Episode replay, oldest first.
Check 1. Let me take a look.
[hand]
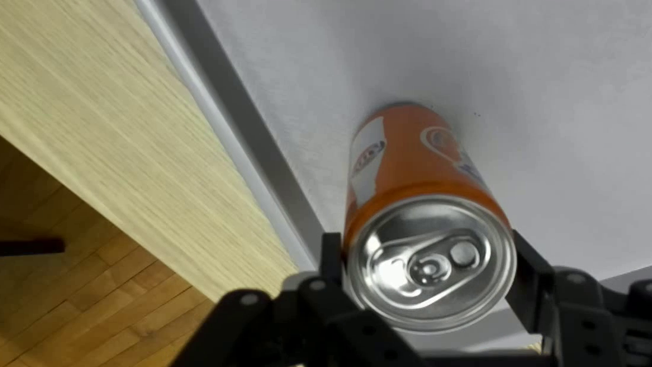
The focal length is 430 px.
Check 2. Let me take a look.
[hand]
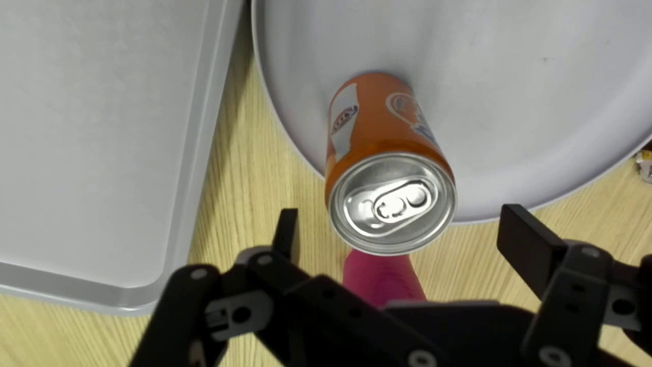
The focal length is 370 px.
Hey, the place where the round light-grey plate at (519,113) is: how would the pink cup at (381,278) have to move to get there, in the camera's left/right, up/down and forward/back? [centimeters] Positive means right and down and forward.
[8.6, -11.6, -2.6]
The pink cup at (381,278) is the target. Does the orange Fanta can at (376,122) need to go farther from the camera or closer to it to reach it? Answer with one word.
farther
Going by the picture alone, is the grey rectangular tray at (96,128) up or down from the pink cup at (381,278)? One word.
up
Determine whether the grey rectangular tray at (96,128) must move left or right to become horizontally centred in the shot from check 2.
right
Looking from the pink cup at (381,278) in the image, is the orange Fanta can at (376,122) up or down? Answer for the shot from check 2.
up
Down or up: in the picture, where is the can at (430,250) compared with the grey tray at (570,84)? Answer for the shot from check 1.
down
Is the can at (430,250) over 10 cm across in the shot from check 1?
Nope
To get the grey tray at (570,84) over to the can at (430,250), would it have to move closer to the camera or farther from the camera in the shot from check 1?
closer
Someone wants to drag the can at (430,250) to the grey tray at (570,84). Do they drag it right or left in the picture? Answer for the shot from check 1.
right
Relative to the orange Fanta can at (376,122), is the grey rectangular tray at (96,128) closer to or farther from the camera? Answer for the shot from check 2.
farther
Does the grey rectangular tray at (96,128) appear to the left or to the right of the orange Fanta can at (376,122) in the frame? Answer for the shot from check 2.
left
